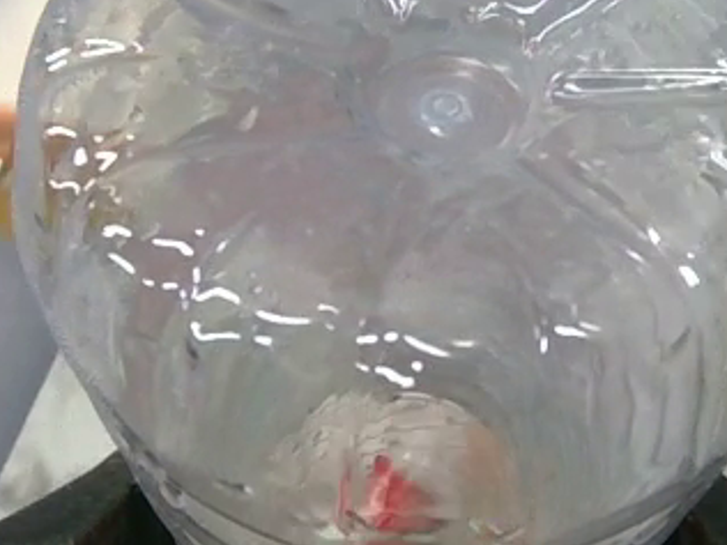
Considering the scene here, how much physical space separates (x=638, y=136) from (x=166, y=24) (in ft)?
0.16

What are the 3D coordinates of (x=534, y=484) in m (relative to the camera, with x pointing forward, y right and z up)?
(0.082, 0.014, -0.018)

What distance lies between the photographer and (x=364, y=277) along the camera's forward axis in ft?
0.28

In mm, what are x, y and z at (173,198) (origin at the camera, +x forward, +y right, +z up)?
(90, -17, 7)

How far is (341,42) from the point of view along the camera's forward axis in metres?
0.10

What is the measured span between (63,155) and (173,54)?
14mm

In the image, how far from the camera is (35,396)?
3.010ft

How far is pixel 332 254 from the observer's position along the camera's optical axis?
0.09 m

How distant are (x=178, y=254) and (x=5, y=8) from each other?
0.71m

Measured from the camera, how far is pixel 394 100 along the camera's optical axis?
0.10m

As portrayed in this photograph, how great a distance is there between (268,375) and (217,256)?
11mm

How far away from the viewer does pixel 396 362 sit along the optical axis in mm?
83

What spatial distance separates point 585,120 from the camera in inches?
3.66

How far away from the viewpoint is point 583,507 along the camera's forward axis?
84mm

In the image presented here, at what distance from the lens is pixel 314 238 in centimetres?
8.8

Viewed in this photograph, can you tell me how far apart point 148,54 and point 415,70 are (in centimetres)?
2.6

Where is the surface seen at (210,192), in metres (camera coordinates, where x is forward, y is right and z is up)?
(0.090, -0.013, 0.007)
